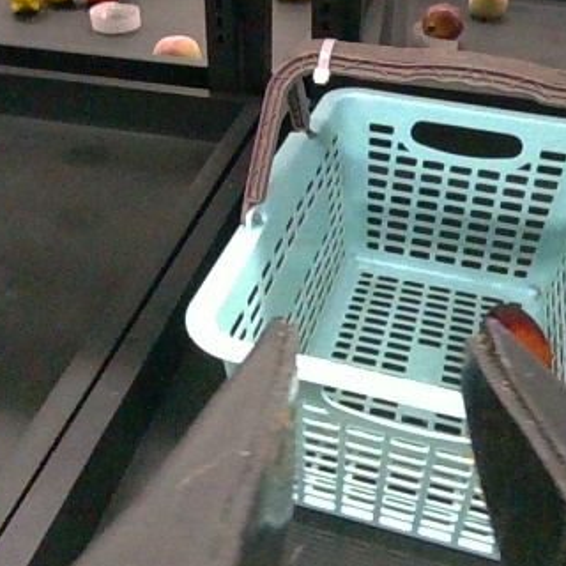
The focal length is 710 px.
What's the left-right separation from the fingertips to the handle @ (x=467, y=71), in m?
0.092 meters right
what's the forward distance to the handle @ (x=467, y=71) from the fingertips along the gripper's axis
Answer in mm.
365 millimeters
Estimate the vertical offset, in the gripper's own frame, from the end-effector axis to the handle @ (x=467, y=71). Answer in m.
0.094 meters down
